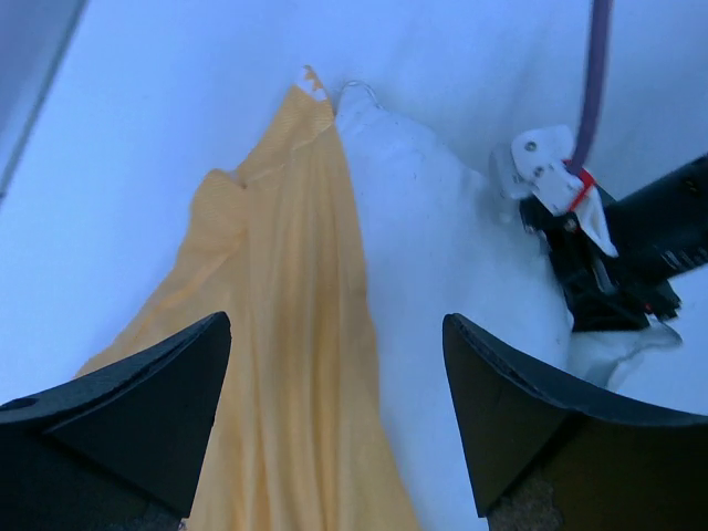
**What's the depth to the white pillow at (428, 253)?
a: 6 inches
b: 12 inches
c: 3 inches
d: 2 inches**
b: 12 inches

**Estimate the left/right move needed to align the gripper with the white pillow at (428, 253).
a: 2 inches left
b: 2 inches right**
b: 2 inches right

